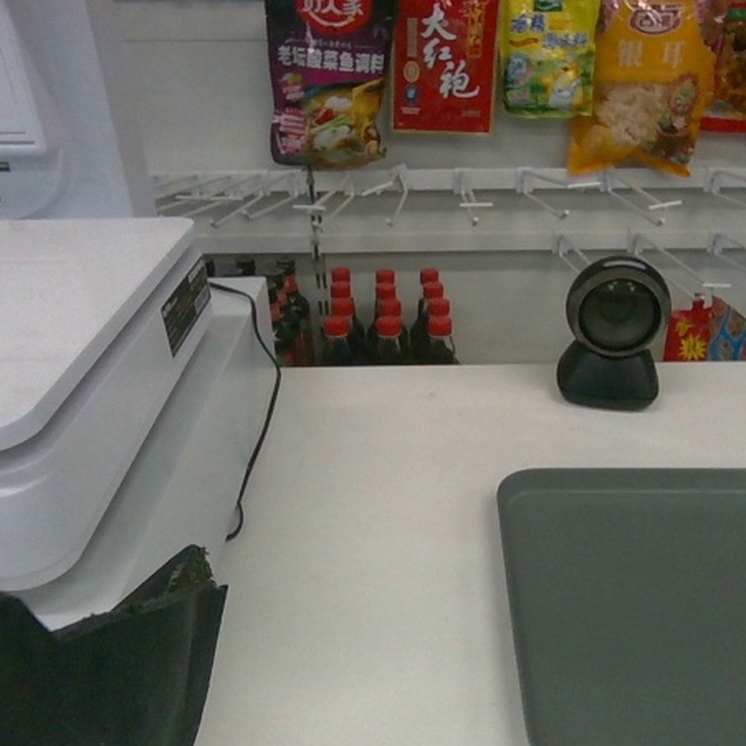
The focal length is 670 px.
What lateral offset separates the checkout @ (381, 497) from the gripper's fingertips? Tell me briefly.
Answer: 42 millimeters to the left, more or less.
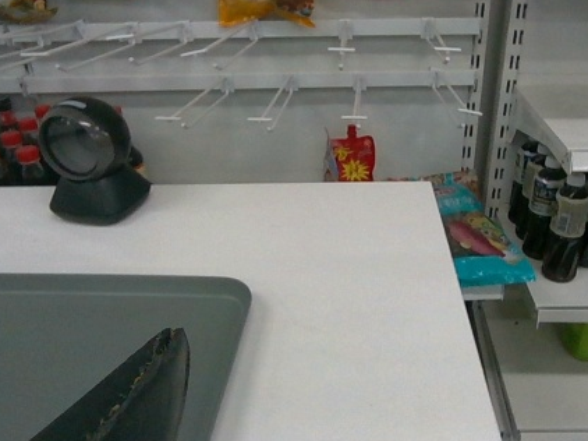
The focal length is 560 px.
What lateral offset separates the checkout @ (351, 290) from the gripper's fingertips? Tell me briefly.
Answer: 22 millimeters to the left, more or less.
